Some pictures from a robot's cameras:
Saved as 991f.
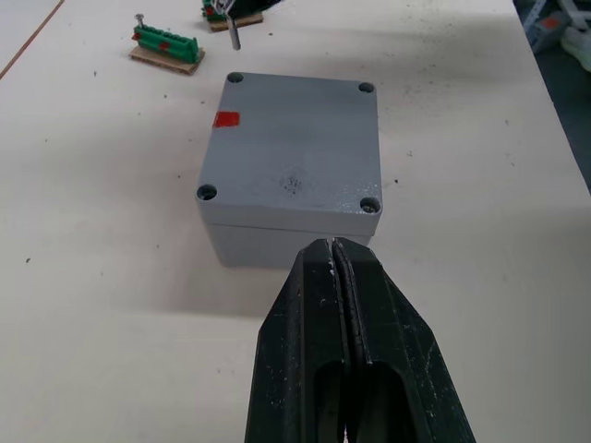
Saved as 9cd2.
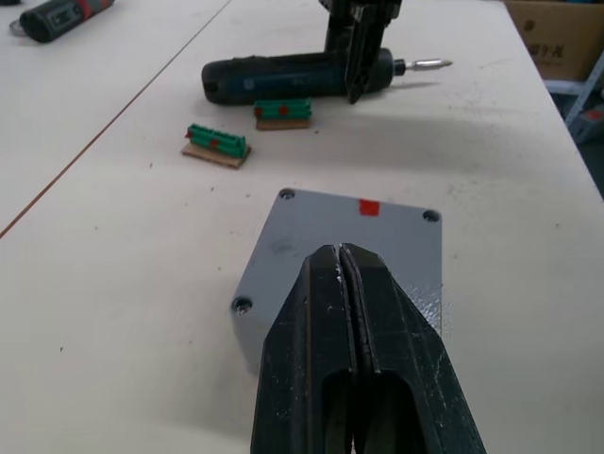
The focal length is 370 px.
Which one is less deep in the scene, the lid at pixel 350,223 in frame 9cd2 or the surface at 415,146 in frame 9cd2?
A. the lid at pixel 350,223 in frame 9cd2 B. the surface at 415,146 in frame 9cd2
A.
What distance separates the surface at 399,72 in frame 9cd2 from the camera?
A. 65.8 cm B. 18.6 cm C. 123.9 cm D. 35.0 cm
D.
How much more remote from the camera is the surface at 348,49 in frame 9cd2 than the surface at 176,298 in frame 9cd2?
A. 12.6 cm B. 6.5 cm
A.
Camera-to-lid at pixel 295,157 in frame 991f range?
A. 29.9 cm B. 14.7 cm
B.
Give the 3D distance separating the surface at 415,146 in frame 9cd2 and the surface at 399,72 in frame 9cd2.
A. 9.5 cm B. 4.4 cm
A.
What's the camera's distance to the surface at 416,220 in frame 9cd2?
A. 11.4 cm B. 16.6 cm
B.
